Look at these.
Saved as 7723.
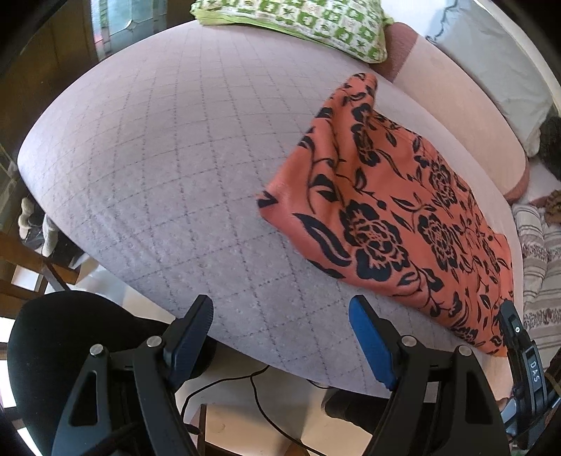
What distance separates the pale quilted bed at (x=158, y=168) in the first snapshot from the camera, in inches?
6.7 inches
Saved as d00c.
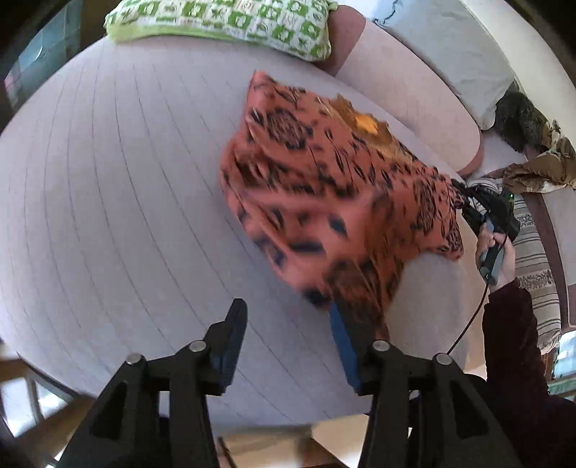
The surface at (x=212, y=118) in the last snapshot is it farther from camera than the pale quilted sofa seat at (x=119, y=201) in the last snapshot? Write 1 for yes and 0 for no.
1
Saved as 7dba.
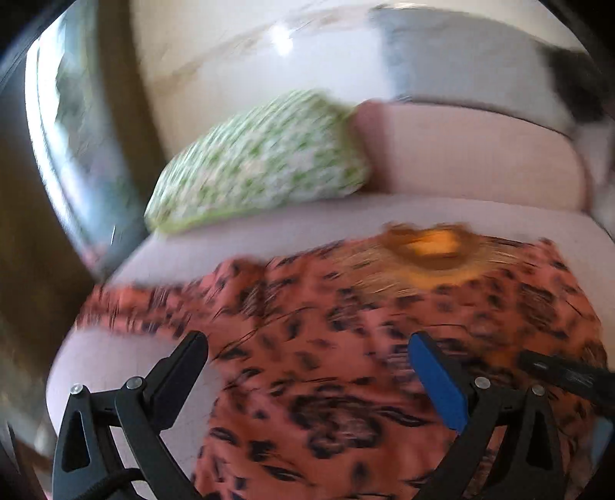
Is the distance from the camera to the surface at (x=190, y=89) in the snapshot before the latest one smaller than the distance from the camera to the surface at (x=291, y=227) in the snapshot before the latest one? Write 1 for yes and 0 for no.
0
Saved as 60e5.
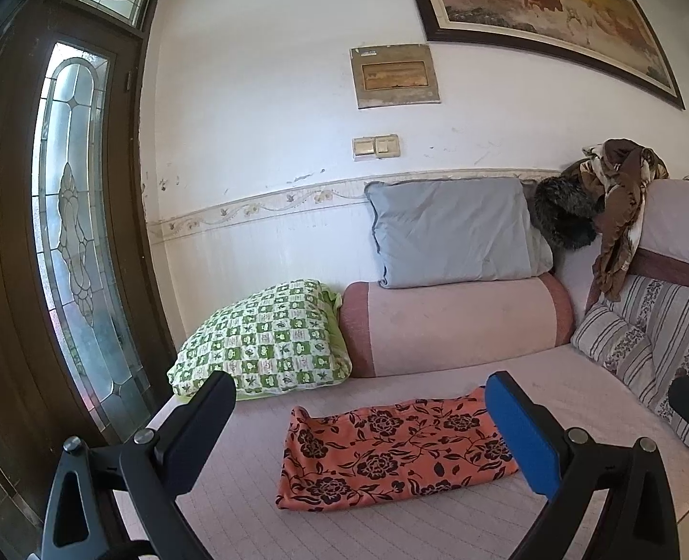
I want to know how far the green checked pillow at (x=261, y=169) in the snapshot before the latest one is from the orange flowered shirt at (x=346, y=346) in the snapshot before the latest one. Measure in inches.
14.5 inches
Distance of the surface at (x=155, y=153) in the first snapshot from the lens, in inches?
6.9 inches
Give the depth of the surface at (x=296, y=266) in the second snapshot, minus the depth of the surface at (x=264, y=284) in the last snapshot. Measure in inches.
-41.9 inches
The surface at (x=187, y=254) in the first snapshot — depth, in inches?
6.2 inches
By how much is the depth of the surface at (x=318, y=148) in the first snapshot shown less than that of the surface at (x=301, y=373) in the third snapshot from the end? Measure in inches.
0.9 inches
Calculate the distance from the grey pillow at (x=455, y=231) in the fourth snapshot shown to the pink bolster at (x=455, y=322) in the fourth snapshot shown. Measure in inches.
12.4 inches
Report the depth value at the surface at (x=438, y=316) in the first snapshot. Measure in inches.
6.5 inches
